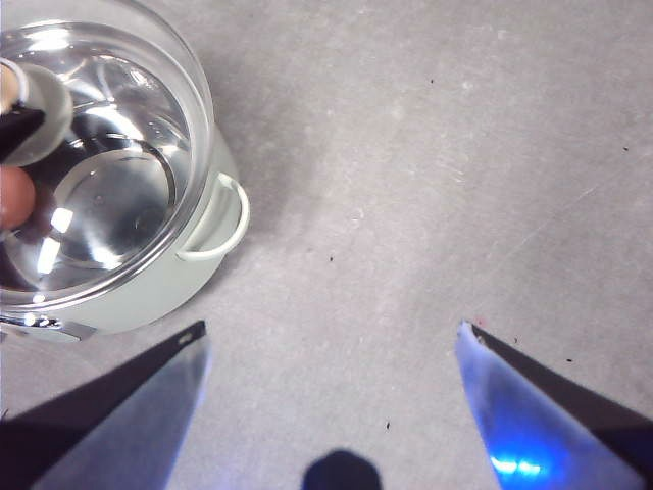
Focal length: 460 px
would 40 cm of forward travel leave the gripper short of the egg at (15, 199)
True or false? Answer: False
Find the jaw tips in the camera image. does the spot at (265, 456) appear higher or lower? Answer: Lower
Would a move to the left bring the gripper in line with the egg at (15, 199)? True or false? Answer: True
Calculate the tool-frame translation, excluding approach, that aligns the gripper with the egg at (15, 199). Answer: Left: 27.1 cm / down: 3.5 cm
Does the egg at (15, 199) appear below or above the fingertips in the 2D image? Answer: Above
